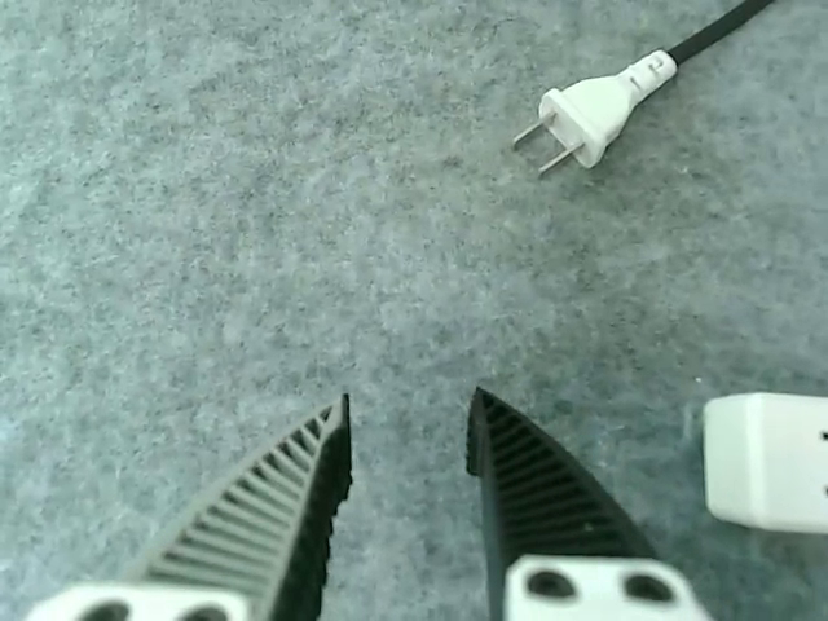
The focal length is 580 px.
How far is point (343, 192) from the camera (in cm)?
18.0
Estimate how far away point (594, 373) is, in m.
0.16
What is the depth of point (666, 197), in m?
0.17
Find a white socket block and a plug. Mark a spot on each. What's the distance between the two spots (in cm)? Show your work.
White socket block: at (766, 440), depth ~ 12.9 cm
Plug: at (585, 115), depth ~ 16.5 cm
Difference in the image plane ~ 8.8 cm
Depth difference = 16.5 - 12.9 = 3.6 cm
Distance = sqrt(difference in the image plane**2 + depth difference**2) = sqrt(8.8**2 + 3.6**2) = 9.5 cm
